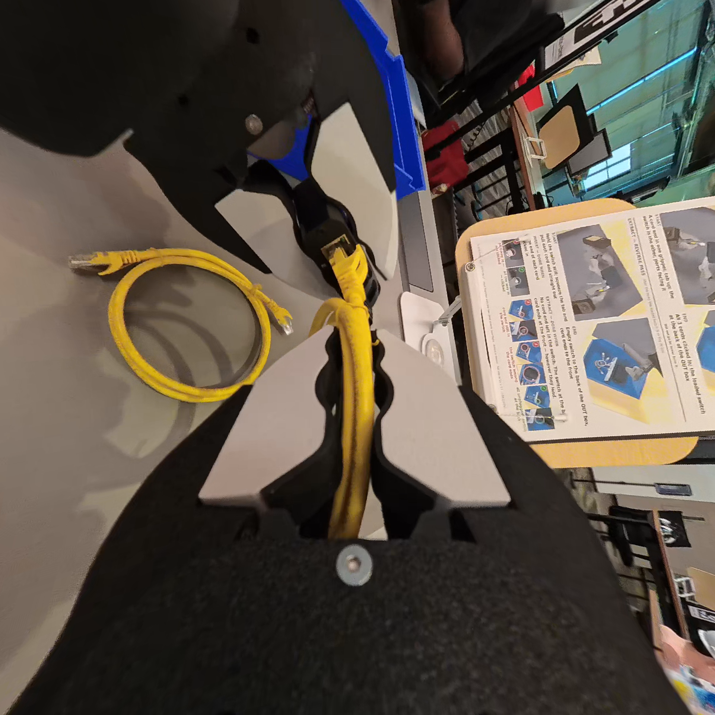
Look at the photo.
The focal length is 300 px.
Taking the grey table at (x=46, y=348) as the reference, the white stand at (x=425, y=329) is farther away by 14.4 inches.
In this photo, of the spot at (x=679, y=4) and the light wooden clipboard at (x=618, y=451), the one closer to the camera is the light wooden clipboard at (x=618, y=451).
The spot at (x=202, y=500) has a depth from the camera of 2.4 inches.
In this image, the depth of the spot at (x=577, y=616) is roughly 1.8 inches.
Of the spot at (x=663, y=602) and the spot at (x=232, y=273), nearest the camera position is the spot at (x=232, y=273).
From the look of it, the spot at (x=272, y=229) is 5.6 inches from the camera.
From the look of it, the spot at (x=181, y=298) is 10.0 inches from the camera.
